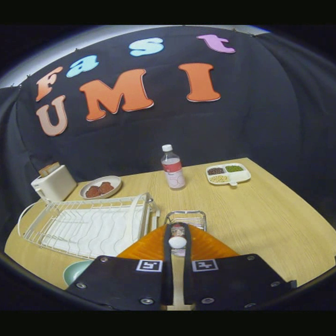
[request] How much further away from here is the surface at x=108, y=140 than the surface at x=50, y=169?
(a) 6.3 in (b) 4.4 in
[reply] a
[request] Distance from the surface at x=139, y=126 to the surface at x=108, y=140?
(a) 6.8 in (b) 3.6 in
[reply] a
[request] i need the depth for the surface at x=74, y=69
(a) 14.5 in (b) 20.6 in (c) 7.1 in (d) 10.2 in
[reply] b
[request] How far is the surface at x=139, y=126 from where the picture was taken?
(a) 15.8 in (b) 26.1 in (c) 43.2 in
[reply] b
